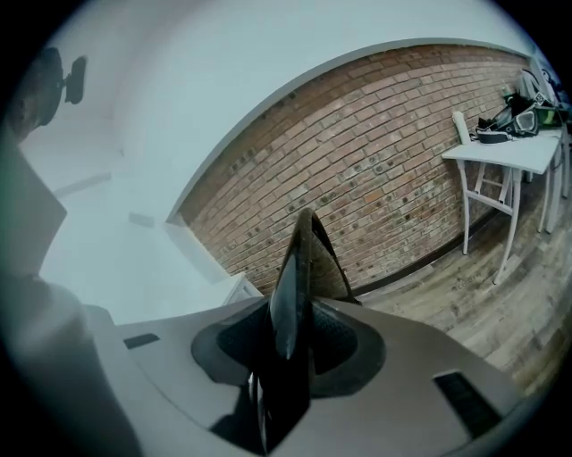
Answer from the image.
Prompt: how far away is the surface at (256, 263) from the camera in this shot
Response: The depth is 1.035 m.

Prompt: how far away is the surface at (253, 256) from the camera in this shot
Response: The depth is 1.008 m.

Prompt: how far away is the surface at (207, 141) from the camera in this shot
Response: The depth is 0.557 m.

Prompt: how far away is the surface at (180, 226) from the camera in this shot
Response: The depth is 0.981 m.

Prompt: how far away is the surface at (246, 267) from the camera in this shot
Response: The depth is 1.077 m.

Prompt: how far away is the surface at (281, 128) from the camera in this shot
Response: The depth is 0.604 m.

